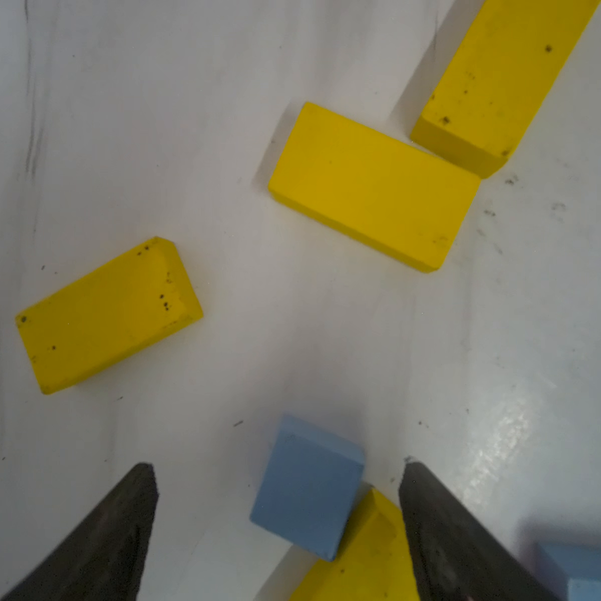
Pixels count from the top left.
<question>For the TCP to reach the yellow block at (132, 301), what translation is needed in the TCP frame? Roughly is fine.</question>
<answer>0.05 metres to the left, 0.03 metres up and 0.04 metres forward from the fingertips.</answer>
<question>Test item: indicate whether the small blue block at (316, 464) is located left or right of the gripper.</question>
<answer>Right, judging by the image.</answer>
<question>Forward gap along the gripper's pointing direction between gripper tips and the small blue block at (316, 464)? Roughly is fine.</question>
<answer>0.01 metres more.</answer>
